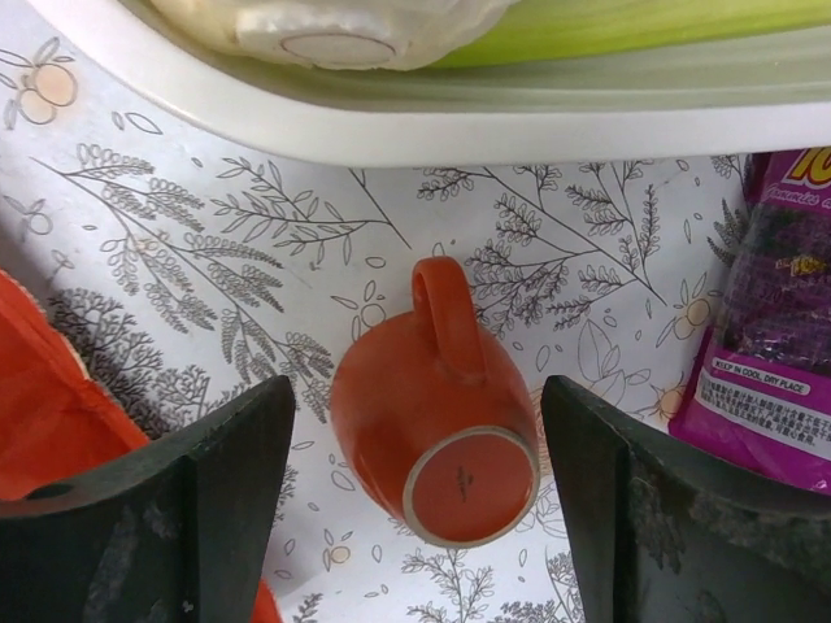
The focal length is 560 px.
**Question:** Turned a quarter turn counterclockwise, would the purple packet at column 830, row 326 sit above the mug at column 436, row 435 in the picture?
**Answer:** yes

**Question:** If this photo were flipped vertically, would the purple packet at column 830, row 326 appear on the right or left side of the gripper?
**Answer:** right

